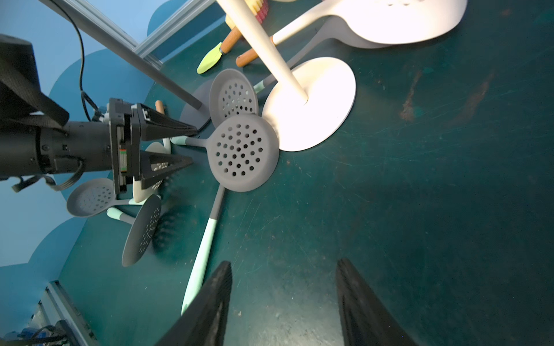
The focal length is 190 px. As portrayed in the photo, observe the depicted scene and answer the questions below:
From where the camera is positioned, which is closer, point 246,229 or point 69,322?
point 246,229

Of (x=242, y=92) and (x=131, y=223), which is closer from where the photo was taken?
(x=242, y=92)

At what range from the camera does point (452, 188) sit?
151mm

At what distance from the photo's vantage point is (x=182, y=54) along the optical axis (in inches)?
26.37

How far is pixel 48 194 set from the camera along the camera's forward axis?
0.529 meters

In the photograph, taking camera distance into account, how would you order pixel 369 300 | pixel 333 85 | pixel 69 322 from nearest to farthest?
pixel 369 300 → pixel 333 85 → pixel 69 322

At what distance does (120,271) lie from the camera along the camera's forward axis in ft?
1.188

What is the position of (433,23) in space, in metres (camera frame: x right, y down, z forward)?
(0.141, -0.116, 0.174)

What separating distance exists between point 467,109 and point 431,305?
149 millimetres

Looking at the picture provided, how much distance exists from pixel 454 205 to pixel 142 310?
0.405 m

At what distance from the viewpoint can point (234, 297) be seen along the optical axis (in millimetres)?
217

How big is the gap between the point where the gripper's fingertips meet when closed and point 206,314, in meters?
0.041

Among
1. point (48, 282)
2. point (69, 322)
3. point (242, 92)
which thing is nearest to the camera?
point (242, 92)

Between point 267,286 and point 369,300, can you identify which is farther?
point 267,286

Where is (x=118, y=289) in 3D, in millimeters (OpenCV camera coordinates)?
(-282, 212, 343)

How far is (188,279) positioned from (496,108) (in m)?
0.368

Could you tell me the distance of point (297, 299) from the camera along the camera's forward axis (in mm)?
181

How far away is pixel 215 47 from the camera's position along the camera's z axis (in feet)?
1.674

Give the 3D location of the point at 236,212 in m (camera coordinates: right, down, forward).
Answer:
(-0.056, 0.064, 0.264)

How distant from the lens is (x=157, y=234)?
341 mm

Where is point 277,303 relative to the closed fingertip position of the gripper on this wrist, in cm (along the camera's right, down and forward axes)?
(-0.5, 7.8, 9.5)

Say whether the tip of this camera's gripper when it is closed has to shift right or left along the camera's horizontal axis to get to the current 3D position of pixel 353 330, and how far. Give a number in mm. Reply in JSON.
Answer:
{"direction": "right", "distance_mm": 26}

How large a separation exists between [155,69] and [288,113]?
26.8 centimetres

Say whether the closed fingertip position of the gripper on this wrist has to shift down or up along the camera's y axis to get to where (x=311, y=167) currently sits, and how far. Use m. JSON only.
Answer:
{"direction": "up", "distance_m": 0.045}

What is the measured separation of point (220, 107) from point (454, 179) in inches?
12.35

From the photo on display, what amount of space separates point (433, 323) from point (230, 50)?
536mm

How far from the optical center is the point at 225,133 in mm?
269
